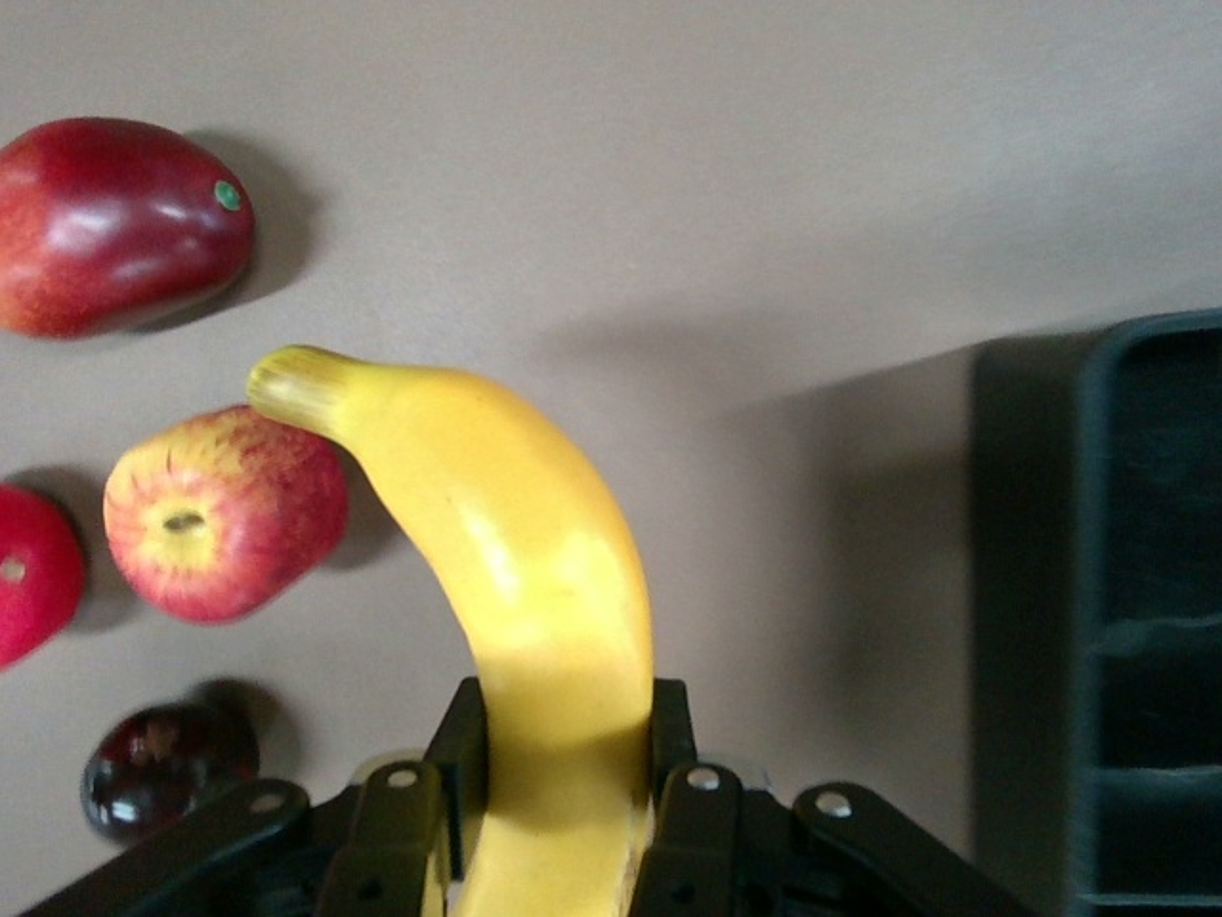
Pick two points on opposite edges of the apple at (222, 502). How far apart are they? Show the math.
Actual size ≈ 6.4 cm
Edge pixels: (176, 425), (278, 595)
Size in the image = √((278 - 176)² + (595 - 425)²) = 198 px
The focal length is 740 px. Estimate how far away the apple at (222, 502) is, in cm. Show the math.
Distance from the camera = focal length · actual size / size in the image = 740 · 6.4 / 198 = 23.9 cm
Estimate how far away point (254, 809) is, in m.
0.107
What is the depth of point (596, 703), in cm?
13.6
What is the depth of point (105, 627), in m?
0.323
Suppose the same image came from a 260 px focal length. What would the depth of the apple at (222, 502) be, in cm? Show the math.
Distance from the camera = focal length · actual size / size in the image = 260 · 6.4 / 198 = 8.4 cm
